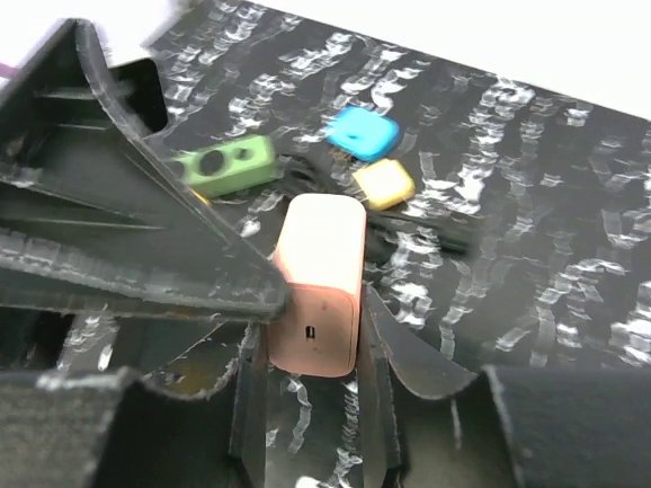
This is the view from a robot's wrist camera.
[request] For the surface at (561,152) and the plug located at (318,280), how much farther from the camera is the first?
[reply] 36.6 cm
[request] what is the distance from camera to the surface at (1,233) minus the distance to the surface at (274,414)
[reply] -27.4 cm
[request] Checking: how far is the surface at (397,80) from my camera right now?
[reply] 56.3 cm
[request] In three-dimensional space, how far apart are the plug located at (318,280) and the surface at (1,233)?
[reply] 7.7 cm
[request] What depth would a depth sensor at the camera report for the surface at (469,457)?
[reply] 4.3 cm
